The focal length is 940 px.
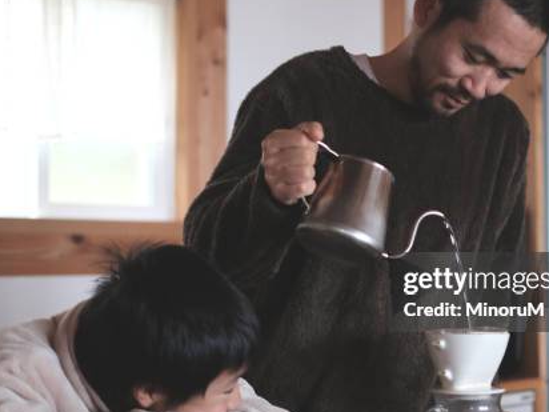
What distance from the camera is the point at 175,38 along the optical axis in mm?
2955

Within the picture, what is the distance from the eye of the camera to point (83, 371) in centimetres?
102

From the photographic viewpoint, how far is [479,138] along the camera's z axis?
1513 mm

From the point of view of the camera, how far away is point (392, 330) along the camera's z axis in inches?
54.4

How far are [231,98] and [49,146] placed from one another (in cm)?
58

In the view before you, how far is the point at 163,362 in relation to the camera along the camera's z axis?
3.32ft

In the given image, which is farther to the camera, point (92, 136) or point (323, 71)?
point (92, 136)

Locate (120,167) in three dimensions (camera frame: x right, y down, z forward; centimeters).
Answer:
(-48, -12, 294)

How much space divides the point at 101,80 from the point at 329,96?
160cm

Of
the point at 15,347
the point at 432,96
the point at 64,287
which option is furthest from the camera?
the point at 64,287

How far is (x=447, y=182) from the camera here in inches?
57.9

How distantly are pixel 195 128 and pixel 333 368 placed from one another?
163cm

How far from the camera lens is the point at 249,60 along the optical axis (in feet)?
9.93

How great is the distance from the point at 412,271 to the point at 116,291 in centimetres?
54

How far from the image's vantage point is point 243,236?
3.98ft

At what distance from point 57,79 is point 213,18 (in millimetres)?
530

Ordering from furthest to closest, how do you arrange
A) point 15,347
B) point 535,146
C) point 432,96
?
1. point 535,146
2. point 432,96
3. point 15,347

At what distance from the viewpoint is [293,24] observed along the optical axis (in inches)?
124

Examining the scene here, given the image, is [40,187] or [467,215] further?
[40,187]

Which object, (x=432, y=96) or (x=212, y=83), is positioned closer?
(x=432, y=96)

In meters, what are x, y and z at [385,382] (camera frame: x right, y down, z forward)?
(0.16, 0.26, 1.39)

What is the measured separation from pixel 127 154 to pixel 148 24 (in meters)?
0.41

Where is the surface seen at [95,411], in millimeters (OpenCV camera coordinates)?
(-191, 219, 1018)
